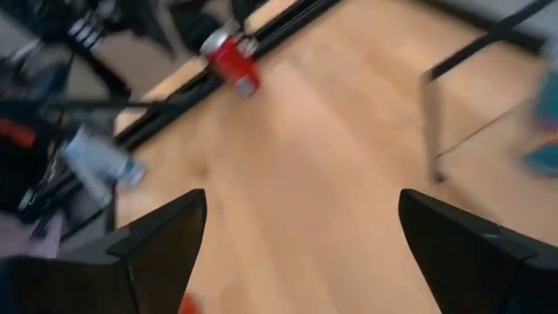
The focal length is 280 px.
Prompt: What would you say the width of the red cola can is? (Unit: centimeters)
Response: Roughly 5.4 centimetres.

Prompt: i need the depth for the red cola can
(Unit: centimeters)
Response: The camera is 51.1 centimetres from the red cola can.

